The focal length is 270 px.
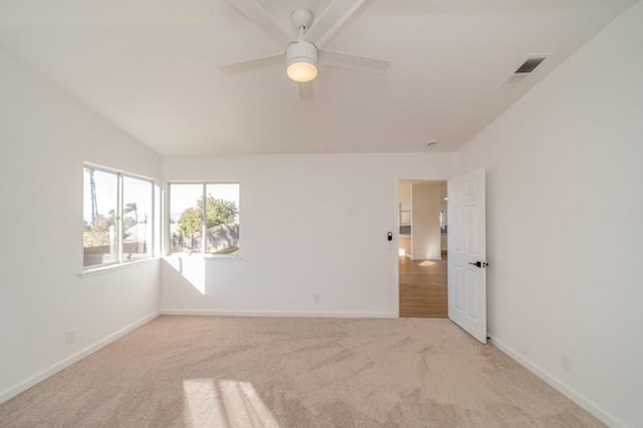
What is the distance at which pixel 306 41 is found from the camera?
1630mm

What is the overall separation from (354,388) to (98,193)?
3586 millimetres

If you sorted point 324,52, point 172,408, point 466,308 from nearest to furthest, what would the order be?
1. point 324,52
2. point 172,408
3. point 466,308

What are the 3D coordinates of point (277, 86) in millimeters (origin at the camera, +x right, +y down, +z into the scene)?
(-443, -1259, 2692)

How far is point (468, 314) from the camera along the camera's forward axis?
363 centimetres

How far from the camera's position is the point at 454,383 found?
2.47 meters

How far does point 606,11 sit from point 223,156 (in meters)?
4.30

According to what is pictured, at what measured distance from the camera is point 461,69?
248cm

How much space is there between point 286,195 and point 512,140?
9.78ft

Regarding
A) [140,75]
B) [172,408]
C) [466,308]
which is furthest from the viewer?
[466,308]

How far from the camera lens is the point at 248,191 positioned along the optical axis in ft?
14.3

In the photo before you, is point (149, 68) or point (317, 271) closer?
point (149, 68)

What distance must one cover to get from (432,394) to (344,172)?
3.05m

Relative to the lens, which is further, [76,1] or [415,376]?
[415,376]

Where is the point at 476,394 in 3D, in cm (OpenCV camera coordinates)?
(129, 152, 233)

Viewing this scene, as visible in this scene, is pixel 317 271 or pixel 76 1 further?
pixel 317 271

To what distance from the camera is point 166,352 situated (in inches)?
116

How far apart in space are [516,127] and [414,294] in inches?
137

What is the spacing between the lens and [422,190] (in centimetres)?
1003

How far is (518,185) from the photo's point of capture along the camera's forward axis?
295 centimetres

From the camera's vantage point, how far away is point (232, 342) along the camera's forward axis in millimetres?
3255

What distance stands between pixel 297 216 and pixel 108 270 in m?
2.54

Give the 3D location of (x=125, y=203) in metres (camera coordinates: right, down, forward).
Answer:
(-2.73, -0.14, 3.70)
